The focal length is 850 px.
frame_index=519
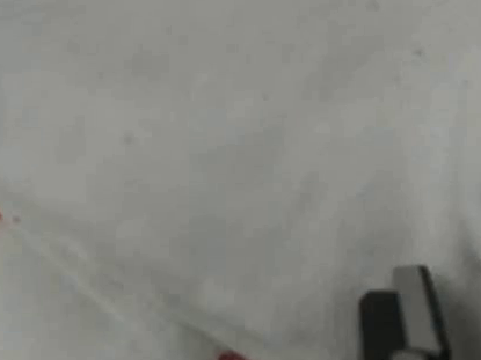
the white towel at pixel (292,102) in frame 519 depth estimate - 172 mm
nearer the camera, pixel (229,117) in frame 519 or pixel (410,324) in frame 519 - Pixel (410,324) in frame 519
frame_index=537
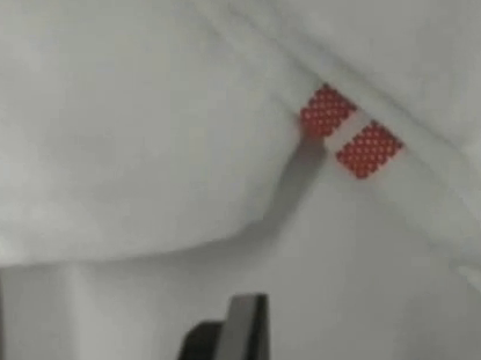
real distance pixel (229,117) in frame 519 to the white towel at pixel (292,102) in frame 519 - 13 mm
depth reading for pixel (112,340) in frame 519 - 170 mm
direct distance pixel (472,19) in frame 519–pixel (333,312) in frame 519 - 66 mm
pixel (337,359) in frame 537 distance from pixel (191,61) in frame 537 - 87 mm
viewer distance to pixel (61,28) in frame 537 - 200 mm
